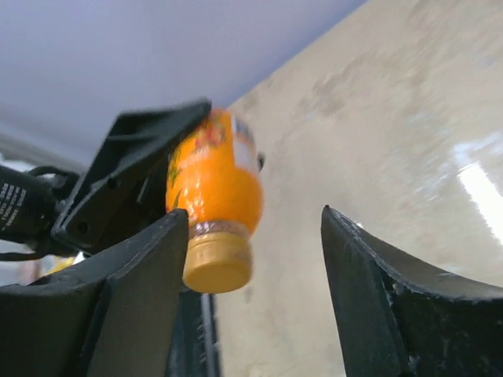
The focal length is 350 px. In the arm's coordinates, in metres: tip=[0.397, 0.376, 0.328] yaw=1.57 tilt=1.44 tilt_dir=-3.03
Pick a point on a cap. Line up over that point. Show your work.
Cap: pixel (217, 267)
Where the gripper would land: (444, 303)
Error right in the picture ≈ -0.044 m
Error up in the picture ≈ -0.012 m, ignoring height (the point only appears above the landing spot because of the viewpoint)
Picture right, in the arm's axes = (cos(yaw), sin(yaw)) = (cos(1.57), sin(1.57)) = (0.001, 1.000)
Picture up, in the arm's axes = (-sin(yaw), cos(yaw)) = (-1.000, 0.001)
Move = error right · picture right + error up · picture up = -0.044 · (0.001, 1.000) + (-0.012) · (-1.000, 0.001) = (0.012, -0.044) m
Goal = tip + move = (0.397, 0.376) + (0.012, -0.044) = (0.409, 0.332) m
Length of the move = √(0.012² + (-0.044)²) = 0.046 m
Lined up to begin with (within 0.02 m)? 0.046 ≥ 0.02, so no
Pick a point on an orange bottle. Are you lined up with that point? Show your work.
Orange bottle: pixel (213, 183)
Where the gripper would land: (444, 303)
Error right in the picture ≈ -0.045 m
Error up in the picture ≈ 0.036 m
Picture right, in the arm's axes = (cos(yaw), sin(yaw)) = (cos(1.57), sin(1.57)) = (0.001, 1.000)
Picture up, in the arm's axes = (-sin(yaw), cos(yaw)) = (-1.000, 0.001)
Move = error right · picture right + error up · picture up = -0.045 · (0.001, 1.000) + 0.036 · (-1.000, 0.001) = (-0.036, -0.045) m
Goal = tip + move = (0.397, 0.376) + (-0.036, -0.045) = (0.361, 0.331) m
Length of the move = √((-0.036)² + (-0.045)²) = 0.058 m
Lined up (within 0.02 m)? 0.058 ≥ 0.02, so no
